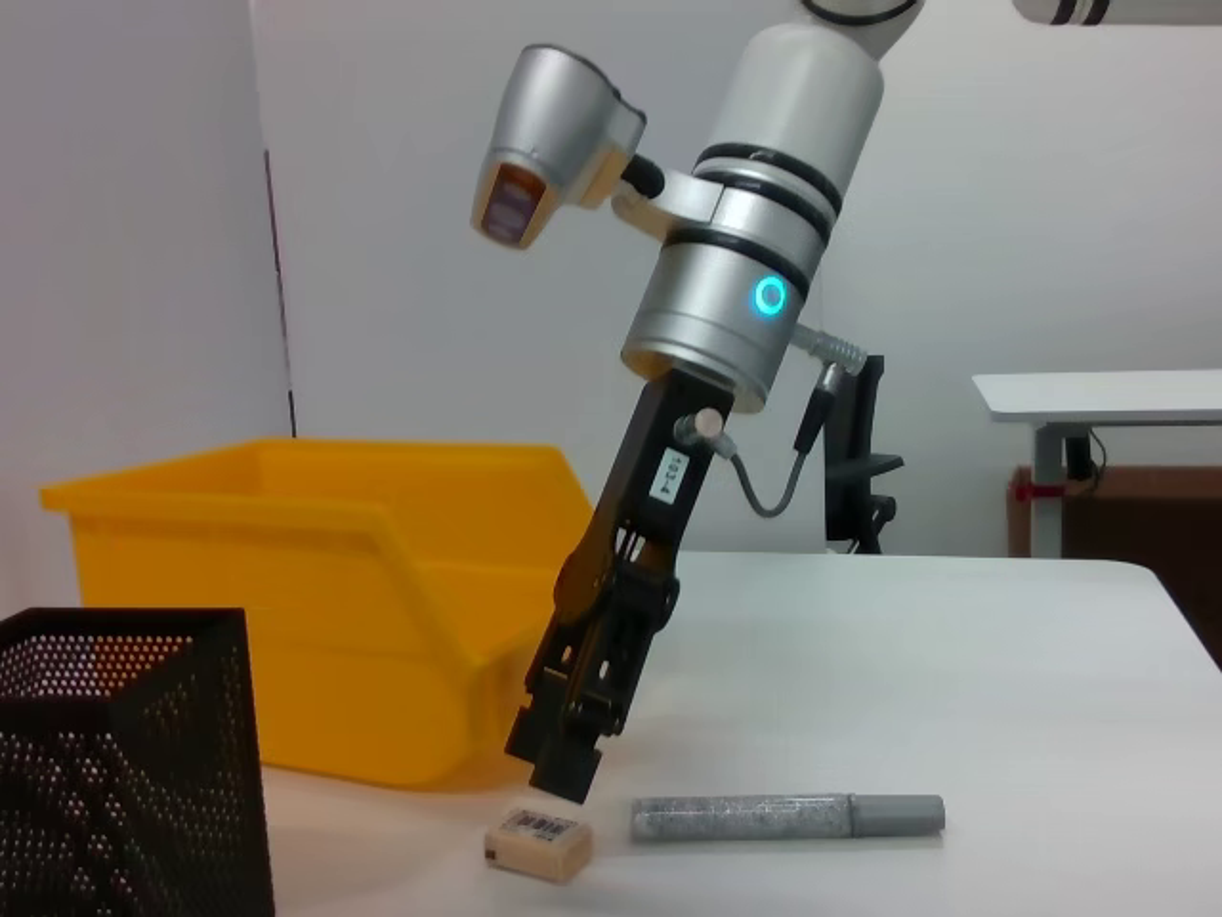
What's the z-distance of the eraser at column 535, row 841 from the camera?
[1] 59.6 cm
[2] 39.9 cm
[2]
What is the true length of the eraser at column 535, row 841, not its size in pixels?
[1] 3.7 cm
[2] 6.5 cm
[1]
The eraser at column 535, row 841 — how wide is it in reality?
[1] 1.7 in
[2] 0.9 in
[2]
